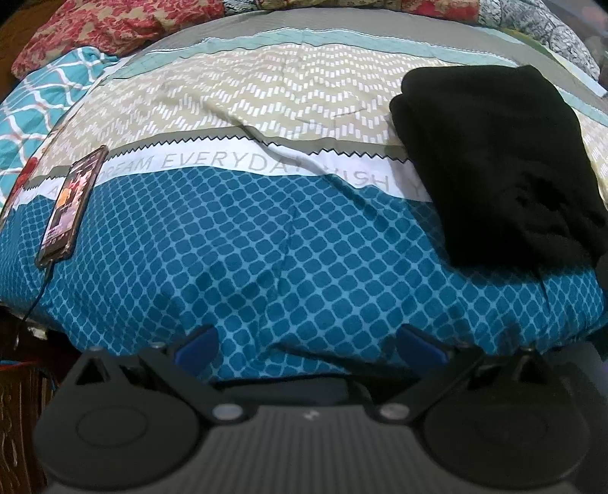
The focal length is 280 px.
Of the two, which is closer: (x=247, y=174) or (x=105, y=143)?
(x=247, y=174)

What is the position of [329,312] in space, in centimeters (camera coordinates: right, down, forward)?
(1.0, 3.0, 16.3)

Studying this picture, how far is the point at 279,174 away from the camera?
0.23 m

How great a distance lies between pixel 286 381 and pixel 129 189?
8.62 inches

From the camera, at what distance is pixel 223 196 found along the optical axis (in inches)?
8.36

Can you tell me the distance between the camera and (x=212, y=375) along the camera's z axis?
161 millimetres

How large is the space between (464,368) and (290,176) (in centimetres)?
19.7

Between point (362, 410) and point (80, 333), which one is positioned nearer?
point (362, 410)

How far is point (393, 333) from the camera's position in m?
0.16

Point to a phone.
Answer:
(70, 205)

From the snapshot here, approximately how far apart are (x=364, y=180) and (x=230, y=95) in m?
0.20

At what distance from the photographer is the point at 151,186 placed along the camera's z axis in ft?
0.73

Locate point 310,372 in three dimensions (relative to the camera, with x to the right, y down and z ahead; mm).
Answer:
(0, 67, 162)

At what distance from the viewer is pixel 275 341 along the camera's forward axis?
0.529 ft

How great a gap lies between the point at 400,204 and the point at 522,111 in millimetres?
133

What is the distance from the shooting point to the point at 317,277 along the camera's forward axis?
176 mm

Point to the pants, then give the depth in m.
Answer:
(494, 160), 0.139 m

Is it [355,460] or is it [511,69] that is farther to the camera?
[511,69]

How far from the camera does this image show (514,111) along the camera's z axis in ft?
0.50
